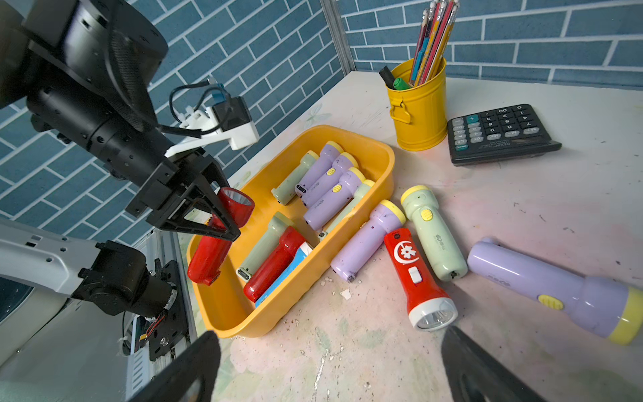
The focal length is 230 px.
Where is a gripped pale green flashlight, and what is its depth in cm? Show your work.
Pixel: (445, 257)
Opposite edges: (411, 187), (454, 278)
Size in the image = sqrt((454 - 411)**2 + (278 - 187)**2) = 101 px
Real size ~ 12.2 cm
Depth = focal length * real size / size in the image = 230 * 12.2 / 101 = 27.8 cm
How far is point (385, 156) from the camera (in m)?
0.360
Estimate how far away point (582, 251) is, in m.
0.246
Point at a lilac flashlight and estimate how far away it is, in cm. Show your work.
Pixel: (387, 219)
Opposite edges: (337, 273), (397, 207)
Size in the image = sqrt((397 - 337)**2 + (273 - 207)**2) = 89 px
Real size ~ 12.1 cm
Depth = focal length * real size / size in the image = 230 * 12.1 / 89 = 31.3 cm
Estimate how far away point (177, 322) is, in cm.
40.3
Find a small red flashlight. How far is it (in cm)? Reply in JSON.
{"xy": [432, 310], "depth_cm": 22.8}
